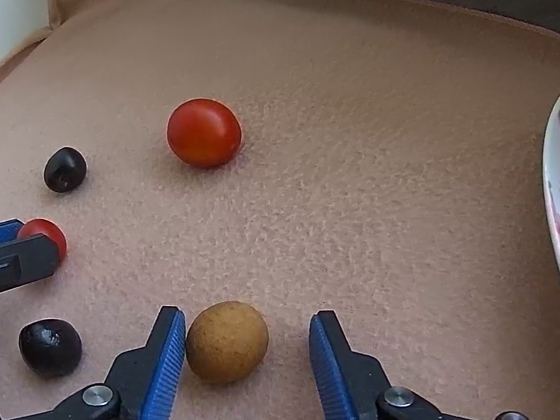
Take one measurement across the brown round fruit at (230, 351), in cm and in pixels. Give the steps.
Physical size ≈ 2.4 cm
Opposite edges: (212, 306), (241, 378)
Apparent size = sqrt((241 - 212)^2 + (378 - 306)^2) = 78 px
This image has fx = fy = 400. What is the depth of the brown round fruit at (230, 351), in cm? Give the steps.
Distance from the camera = focal length * physical size / apparent size = 400 * 2.4 / 78 = 12.3 cm
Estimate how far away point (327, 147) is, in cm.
16.9
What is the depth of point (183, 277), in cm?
15.1
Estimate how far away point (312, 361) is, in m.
0.116
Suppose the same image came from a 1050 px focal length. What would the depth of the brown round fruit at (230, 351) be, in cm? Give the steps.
Distance from the camera = focal length * physical size / apparent size = 1050 * 2.4 / 78 = 32.3 cm
